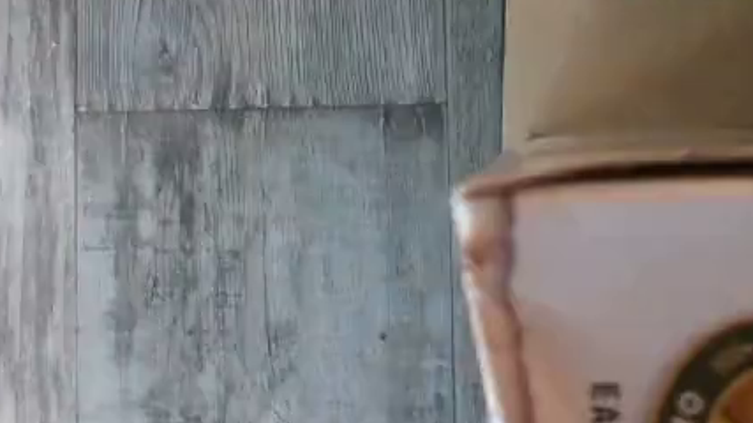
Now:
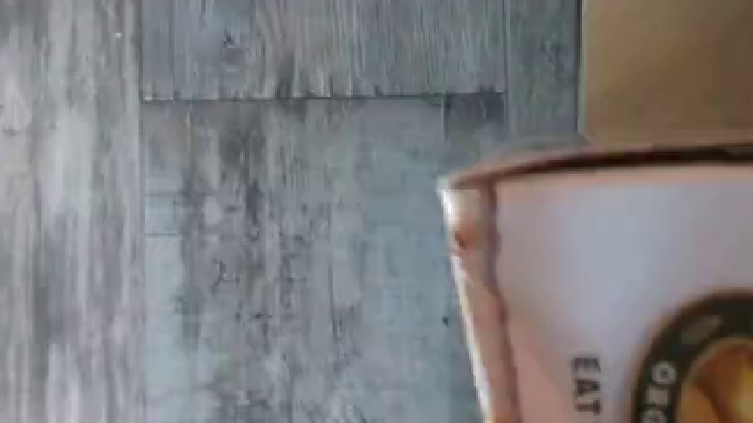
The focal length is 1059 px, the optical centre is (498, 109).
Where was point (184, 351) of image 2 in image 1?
[116, 367]
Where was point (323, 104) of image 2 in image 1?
[260, 115]
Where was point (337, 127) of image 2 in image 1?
[274, 139]
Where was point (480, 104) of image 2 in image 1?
[419, 116]
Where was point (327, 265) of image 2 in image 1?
[263, 279]
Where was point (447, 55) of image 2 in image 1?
[386, 65]
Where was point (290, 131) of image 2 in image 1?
[226, 142]
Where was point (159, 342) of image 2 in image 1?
[92, 358]
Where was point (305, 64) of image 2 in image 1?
[243, 74]
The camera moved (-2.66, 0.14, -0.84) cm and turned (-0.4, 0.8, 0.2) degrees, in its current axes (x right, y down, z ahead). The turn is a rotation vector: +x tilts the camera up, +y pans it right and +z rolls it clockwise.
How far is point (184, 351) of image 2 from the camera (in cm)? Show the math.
In image 1: (116, 367)
Lens distortion: small
With the camera's turn undone = (116, 367) rotated by (0.4, -0.8, -0.2) degrees = (101, 362)
Shift in x = 101 - 184 = -83 px
Pixels from centre = 101 - 498 = -397 px
Depth = (focal length * move right - pixels from centre * move ahead) / shift = (1059 * (-2.66) - (-397) * (-0.84)) / (-83) = (-2816.94 - 333.48) / (-83) = -3150.42 / (-83) = 38.0 cm
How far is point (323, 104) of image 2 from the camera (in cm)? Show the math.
In image 1: (260, 115)
Lens distortion: small
With the camera's turn undone = (260, 115) rotated by (0.4, -0.8, -0.2) degrees = (244, 108)
Shift in x = 244 - 323 = -79 px
Pixels from centre = 244 - 498 = -254 px
Depth = (focal length * move right - pixels from centre * move ahead) / shift = (1059 * (-2.66) - (-254) * (-0.84)) / (-79) = (-2816.94 - 213.36) / (-79) = -3030.3 / (-79) = 38.4 cm
